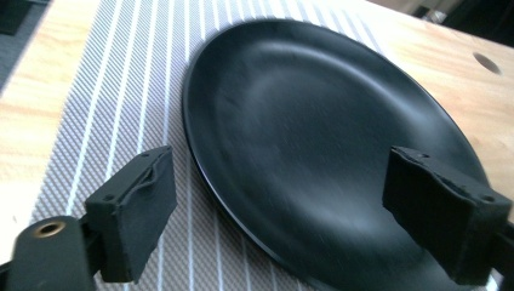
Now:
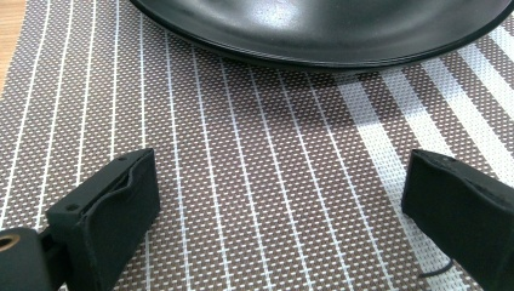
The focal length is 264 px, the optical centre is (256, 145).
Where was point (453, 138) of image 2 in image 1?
out of view
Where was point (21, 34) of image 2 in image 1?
[51, 162]
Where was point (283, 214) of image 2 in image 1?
out of view
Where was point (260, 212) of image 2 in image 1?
out of view
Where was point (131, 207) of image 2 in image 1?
on the gripper
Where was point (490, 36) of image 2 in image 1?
hidden
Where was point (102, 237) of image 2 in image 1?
on the gripper
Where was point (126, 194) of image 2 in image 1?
on the gripper
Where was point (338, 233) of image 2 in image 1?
out of view
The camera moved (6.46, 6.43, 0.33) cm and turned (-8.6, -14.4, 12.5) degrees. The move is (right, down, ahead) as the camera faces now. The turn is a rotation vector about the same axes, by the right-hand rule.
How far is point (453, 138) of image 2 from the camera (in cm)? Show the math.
Same point in image 1: out of view, so can't triangulate
Depth: about 11.0 cm
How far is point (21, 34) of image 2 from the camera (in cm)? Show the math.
Same point in image 1: (51, 162)
Lens distortion: small
Without the rotation = (51, 162) rotated by (8.6, 14.4, -12.5) degrees = (145, 154)
Disparity in x = 145 - 21 = 124 px
Pixels from centre = 145 - 256 = -111 px
Depth = (focal length * move right - pixels from centre * move ahead) / disparity = (264 * 6.46 - (-111) * 0.33) / 124 = (1705.44 - (-36.63)) / 124 = 1742.07 / 124 = 14.0 cm
